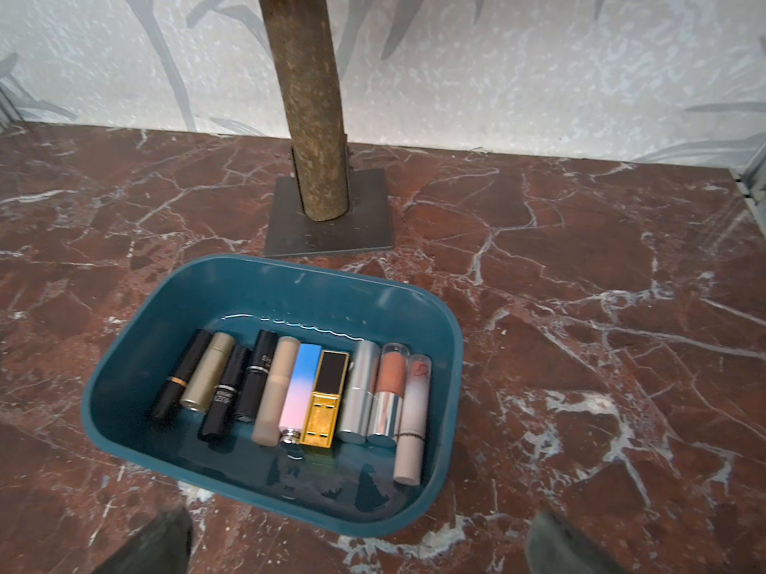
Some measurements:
In the wrist camera image, what side-to-side and up-down translation aligns the tool tip with the rough brown trunk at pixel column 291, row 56? Answer: Left 5.6 centimetres, then up 13.7 centimetres
fingertips to the metal base plate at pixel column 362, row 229 under 70 centimetres? Write 1 for yes and 0 for no. Answer: 1
would 20 centimetres of forward travel leave the gripper short of the rough brown trunk
Write 1 for yes and 0 for no. Answer: 1
